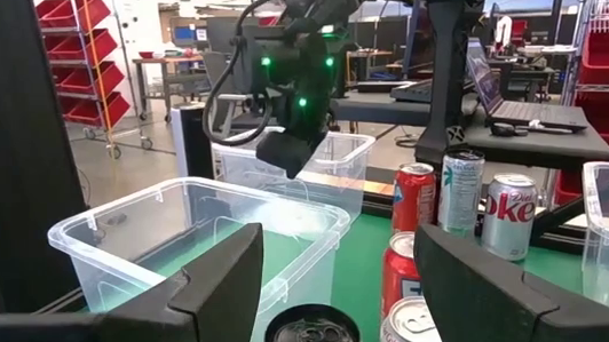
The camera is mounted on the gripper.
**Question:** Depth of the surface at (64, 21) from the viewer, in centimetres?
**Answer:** 333.8 centimetres

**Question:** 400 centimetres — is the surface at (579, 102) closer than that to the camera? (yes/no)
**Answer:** yes

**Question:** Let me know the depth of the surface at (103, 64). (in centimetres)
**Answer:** 356.8 centimetres

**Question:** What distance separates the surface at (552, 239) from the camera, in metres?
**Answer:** 0.596 metres

